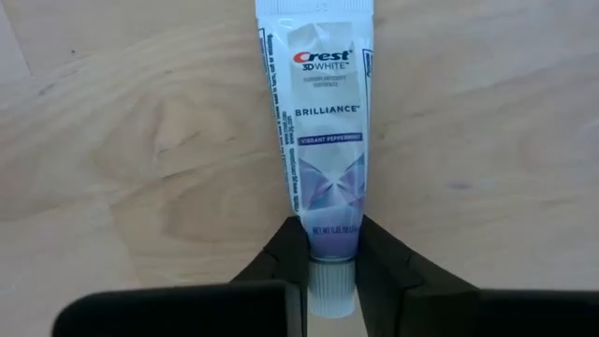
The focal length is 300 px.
Quick sanity check: the small white toothpaste tube at (322, 122) more than 0.2 m out from the camera?
a. No
b. Yes

a

Compute the depth of the cap at (331, 288) in camera coordinates.
a. 0.091 m
b. 0.157 m

a

Can you measure the small white toothpaste tube at (322, 122) to point (226, 105)?
a. 0.008 m
b. 0.017 m
c. 0.068 m
d. 0.034 m

d

Camera distance of point (315, 115)?
a. 0.079 m
b. 0.137 m

a

